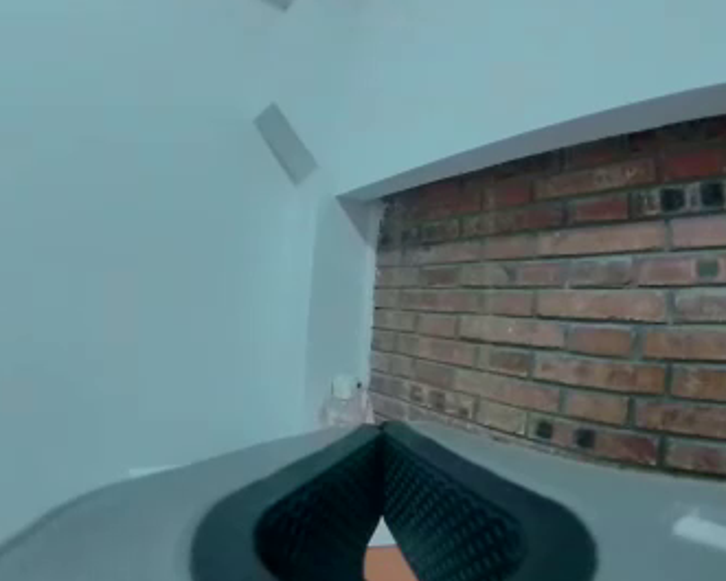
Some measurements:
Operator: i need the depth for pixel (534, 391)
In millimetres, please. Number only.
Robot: 578
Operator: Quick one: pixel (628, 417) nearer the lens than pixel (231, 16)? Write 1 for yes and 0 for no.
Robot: 1
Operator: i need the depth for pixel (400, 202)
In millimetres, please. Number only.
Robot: 916
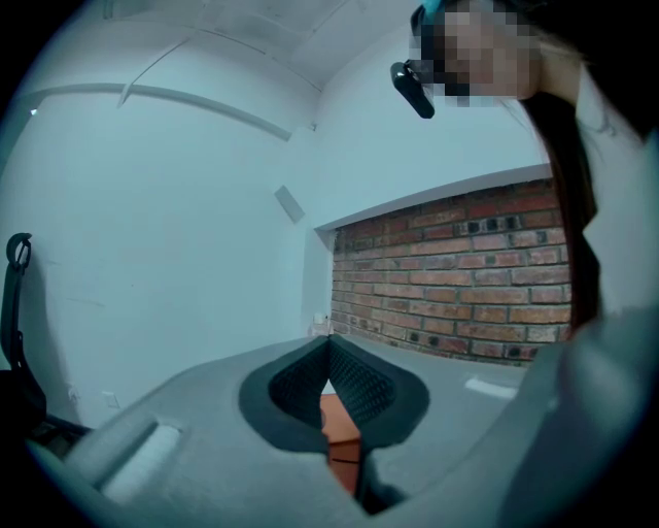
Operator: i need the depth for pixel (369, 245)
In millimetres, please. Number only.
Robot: 775
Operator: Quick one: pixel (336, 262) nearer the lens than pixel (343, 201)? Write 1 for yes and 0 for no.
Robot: 0
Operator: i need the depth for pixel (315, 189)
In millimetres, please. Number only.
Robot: 938
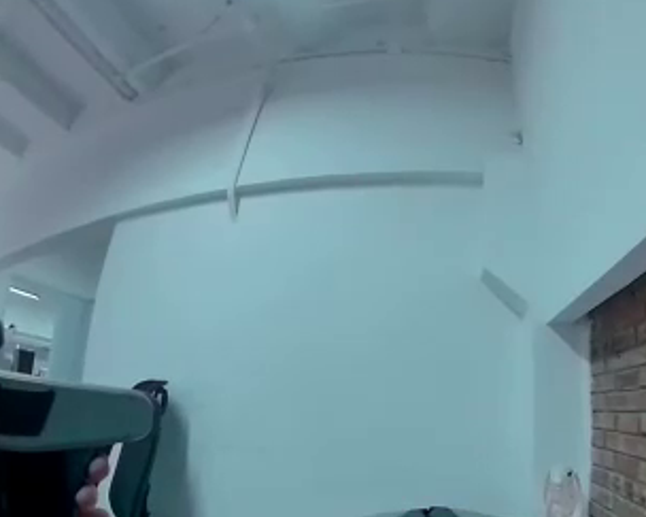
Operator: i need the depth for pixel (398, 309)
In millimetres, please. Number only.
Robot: 1244
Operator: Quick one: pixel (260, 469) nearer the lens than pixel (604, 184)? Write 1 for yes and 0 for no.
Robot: 0
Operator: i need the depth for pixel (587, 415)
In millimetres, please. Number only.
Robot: 692
